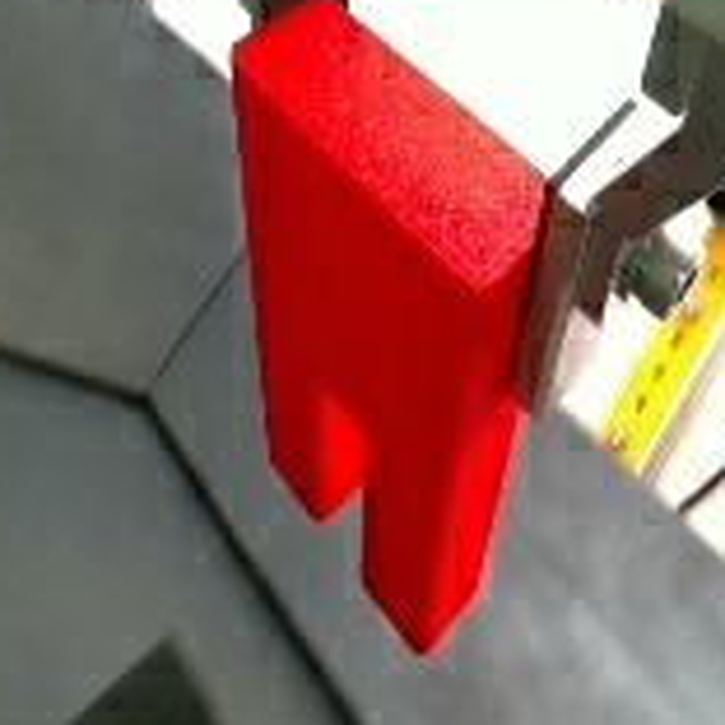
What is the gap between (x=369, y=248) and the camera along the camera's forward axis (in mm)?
167

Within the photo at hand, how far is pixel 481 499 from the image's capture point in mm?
207

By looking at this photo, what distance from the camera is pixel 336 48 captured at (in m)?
0.183

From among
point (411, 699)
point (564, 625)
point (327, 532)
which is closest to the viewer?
point (411, 699)

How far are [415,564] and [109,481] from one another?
212 millimetres

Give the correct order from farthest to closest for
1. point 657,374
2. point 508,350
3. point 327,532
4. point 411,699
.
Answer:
point 657,374 > point 327,532 > point 411,699 > point 508,350

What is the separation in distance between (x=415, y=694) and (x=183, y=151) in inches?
12.62

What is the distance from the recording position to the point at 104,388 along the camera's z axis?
440 mm

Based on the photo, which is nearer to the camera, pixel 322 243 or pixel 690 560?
pixel 322 243

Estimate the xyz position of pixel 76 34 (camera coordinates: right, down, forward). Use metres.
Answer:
(-0.175, -0.150, 0.447)

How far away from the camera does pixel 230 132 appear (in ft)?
1.806

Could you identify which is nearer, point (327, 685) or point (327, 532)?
point (327, 685)

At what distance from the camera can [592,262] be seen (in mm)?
144

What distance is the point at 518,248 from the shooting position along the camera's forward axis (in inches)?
5.92

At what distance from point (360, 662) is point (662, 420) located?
247 millimetres

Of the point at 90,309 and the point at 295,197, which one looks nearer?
the point at 295,197

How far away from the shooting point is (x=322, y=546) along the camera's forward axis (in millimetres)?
390

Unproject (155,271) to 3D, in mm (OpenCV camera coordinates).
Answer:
(-134, -44, 475)

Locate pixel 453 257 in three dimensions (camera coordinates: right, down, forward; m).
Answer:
(0.019, -0.016, 0.149)

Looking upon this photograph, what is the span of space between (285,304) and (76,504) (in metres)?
0.178

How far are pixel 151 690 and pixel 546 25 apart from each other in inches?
22.57

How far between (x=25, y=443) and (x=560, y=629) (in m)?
0.269

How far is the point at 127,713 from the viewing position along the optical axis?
0.737ft
